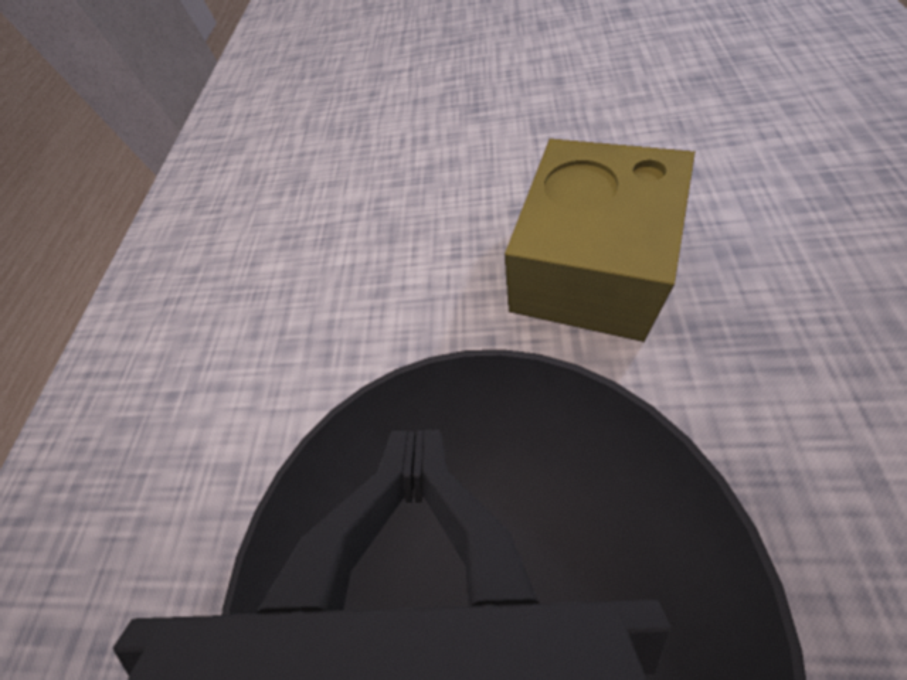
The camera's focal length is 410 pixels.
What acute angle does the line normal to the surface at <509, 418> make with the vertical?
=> about 38 deg
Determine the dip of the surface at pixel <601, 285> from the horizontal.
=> about 90 deg
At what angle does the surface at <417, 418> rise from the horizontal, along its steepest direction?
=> about 47 deg
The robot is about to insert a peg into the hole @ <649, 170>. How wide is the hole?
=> about 16 millimeters
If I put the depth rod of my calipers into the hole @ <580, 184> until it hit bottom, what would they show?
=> about 3 millimeters
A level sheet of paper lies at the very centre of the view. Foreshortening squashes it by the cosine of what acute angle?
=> about 30 deg
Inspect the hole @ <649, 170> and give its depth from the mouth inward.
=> about 4 millimeters
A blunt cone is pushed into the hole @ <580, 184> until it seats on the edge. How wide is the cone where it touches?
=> about 36 millimeters
